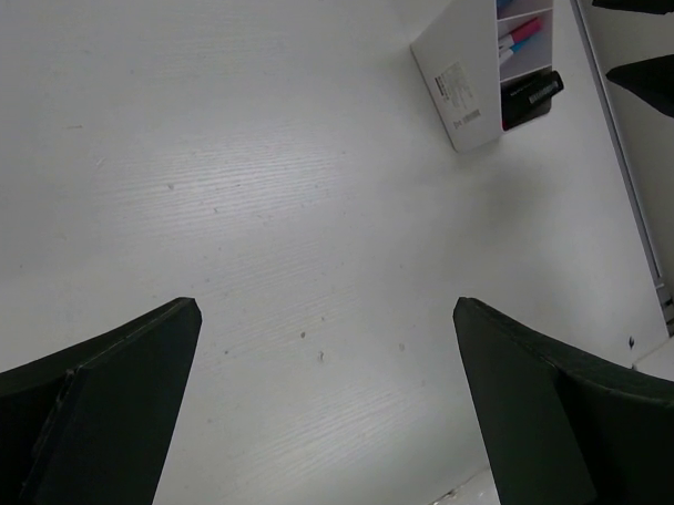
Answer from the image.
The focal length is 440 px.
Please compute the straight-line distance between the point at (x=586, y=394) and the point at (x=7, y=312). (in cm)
Around 36.0 cm
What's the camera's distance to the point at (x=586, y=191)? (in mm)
Around 610 mm
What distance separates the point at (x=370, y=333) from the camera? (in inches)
Around 16.8 in
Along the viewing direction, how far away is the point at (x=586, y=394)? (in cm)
Around 6.9 cm
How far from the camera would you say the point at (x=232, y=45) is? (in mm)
Around 407 mm
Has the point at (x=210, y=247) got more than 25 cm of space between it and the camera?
Yep
